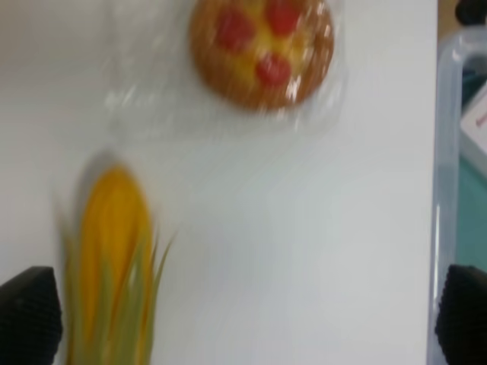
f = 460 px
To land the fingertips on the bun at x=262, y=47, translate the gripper 0.7 centimetres right, 4.9 centimetres up and 14.4 centimetres forward.
